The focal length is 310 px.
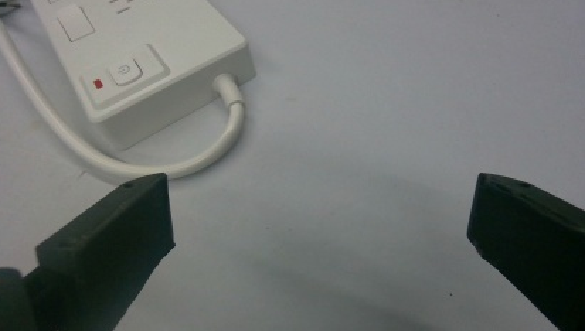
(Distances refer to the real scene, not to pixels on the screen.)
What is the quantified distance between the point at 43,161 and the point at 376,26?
8.15 inches

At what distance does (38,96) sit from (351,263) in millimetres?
169

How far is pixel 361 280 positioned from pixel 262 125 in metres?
0.089

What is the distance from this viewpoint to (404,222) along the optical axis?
0.135 meters

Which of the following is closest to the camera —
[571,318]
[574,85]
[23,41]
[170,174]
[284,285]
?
[571,318]

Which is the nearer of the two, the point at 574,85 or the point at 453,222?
the point at 453,222

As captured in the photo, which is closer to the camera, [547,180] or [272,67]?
[547,180]

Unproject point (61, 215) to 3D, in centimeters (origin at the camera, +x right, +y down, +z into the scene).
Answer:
(-10.8, 2.3, 14.2)

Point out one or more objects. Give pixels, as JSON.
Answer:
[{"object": "cable", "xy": [180, 170]}]

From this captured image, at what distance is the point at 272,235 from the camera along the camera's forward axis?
13.4 cm

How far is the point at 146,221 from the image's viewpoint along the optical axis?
0.248ft

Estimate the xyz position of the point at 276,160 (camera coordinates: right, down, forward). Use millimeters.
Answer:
(-8, -2, 152)

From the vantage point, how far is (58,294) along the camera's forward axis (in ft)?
0.179

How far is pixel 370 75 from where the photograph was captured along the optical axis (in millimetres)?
177

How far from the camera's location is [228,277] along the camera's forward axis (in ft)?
0.413

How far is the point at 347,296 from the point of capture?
4.77 inches

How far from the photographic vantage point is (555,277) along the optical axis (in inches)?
2.63

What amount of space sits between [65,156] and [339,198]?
14.1 centimetres
